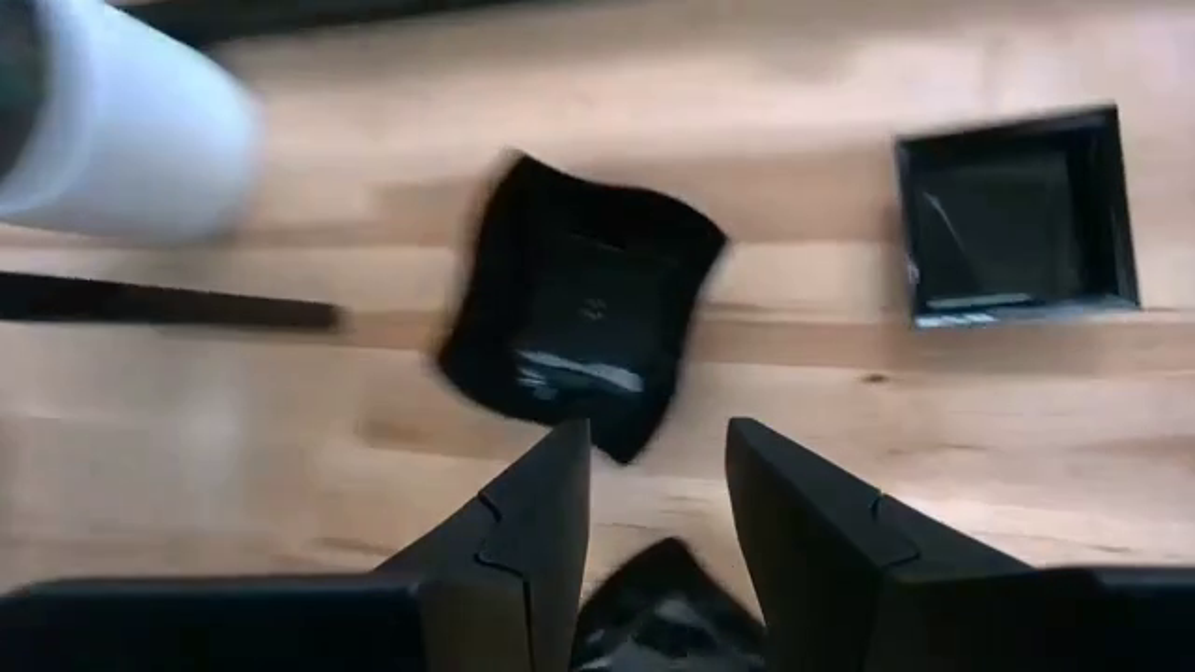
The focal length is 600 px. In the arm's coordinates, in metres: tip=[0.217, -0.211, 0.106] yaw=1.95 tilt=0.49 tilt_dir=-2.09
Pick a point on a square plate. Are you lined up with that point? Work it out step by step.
Square plate: pixel (1012, 210)
Going straight down, the gripper lands at: (734, 395)
Gap right in the image ≈ 0.089 m
Gap up in the image ≈ 0.062 m
Image right, in the arm's axes = (cos(yaw), sin(yaw)) = (cos(1.95), sin(1.95)) = (-0.370, 0.929)
Image up, in the arm's axes = (-sin(yaw), cos(yaw)) = (-0.929, -0.370)
Move = gap right × image right + gap up × image up = 0.089 × (-0.370, 0.929) + 0.062 × (-0.929, -0.370) = (-0.091, 0.060) m
Goal = tip + move = (0.217, -0.211) + (-0.091, 0.060) = (0.126, -0.151) m
Length of the move = √((-0.091)² + 0.060²) = 0.109 m
Lined up (within 0.02 m)? 0.109 ≥ 0.02, so no
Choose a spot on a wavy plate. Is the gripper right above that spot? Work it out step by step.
Wavy plate: pixel (581, 308)
Going straight down, the gripper lands at: (734, 395)
Gap right in the image ≈ -0.059 m
Gap up in the image ≈ 0.033 m
Image right, in the arm's axes = (cos(yaw), sin(yaw)) = (cos(1.95), sin(1.95)) = (-0.370, 0.929)
Image up, in the arm's axes = (-sin(yaw), cos(yaw)) = (-0.929, -0.370)
Move = gap right × image right + gap up × image up = -0.059 × (-0.370, 0.929) + 0.033 × (-0.929, -0.370) = (-0.009, -0.067) m
Goal = tip + move = (0.217, -0.211) + (-0.009, -0.067) = (0.208, -0.278) m
Length of the move = √((-0.009)² + (-0.067)²) = 0.068 m
Lined up (within 0.02 m)? 0.068 ≥ 0.02, so no
